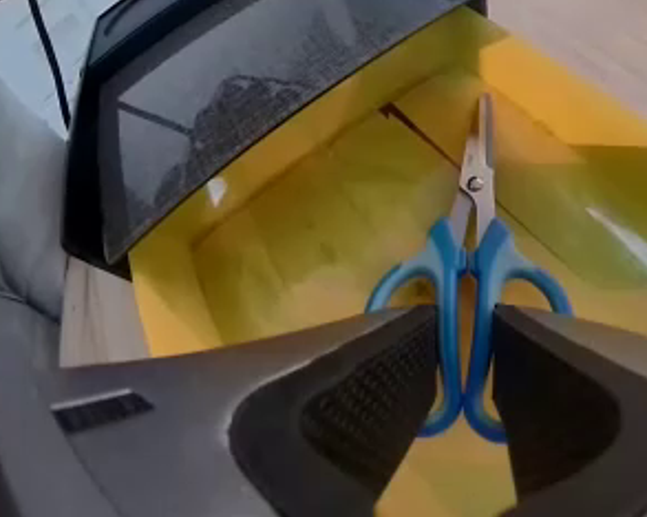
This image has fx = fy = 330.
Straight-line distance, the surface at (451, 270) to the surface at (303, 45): twelve centimetres.
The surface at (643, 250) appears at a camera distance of ten centimetres.
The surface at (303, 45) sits fourteen centimetres from the camera.
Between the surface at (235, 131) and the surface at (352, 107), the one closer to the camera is the surface at (235, 131).
